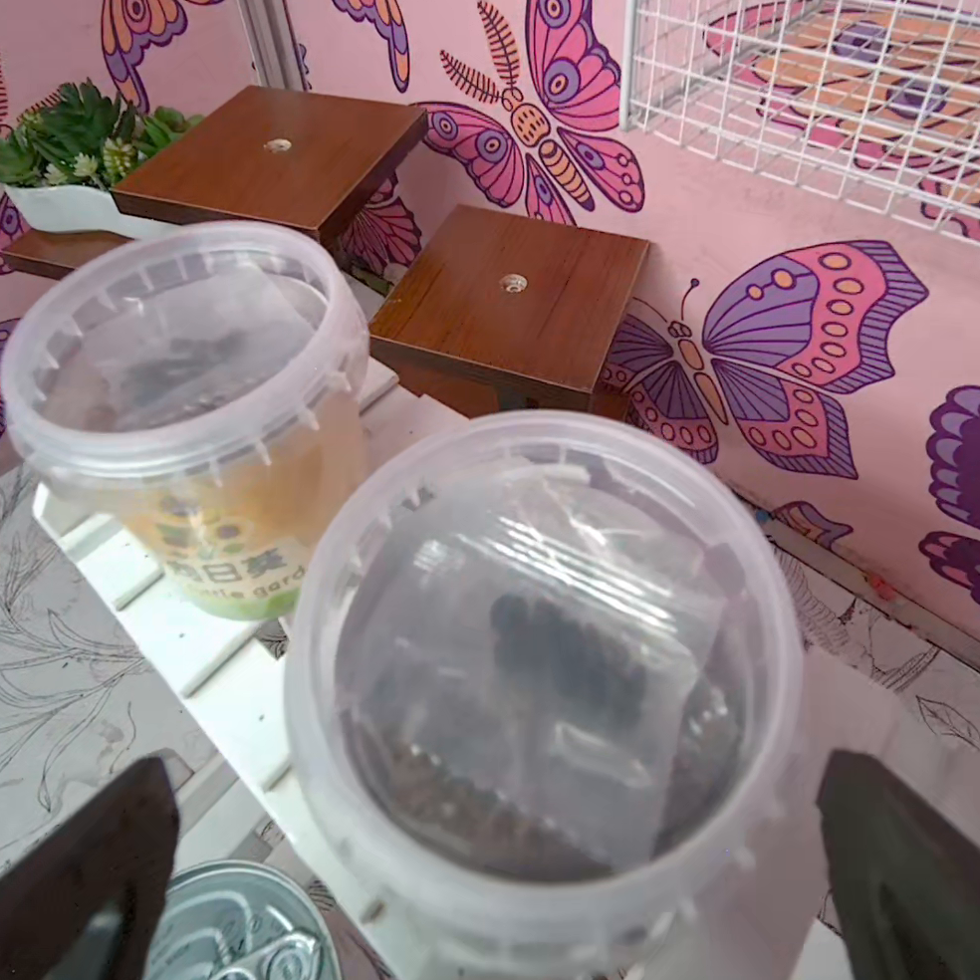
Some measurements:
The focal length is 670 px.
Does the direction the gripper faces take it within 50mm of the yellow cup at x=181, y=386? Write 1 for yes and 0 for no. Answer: 0
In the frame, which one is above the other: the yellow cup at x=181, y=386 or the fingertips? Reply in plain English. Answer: The yellow cup at x=181, y=386 appears above the fingertips in the frame.
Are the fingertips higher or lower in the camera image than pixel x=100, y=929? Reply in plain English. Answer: The fingertips are higher in the camera image.
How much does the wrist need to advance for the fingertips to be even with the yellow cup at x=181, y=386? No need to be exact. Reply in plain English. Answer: Along the tool axis, the yellow cup at x=181, y=386 sits beyond the tool tip by 6cm.
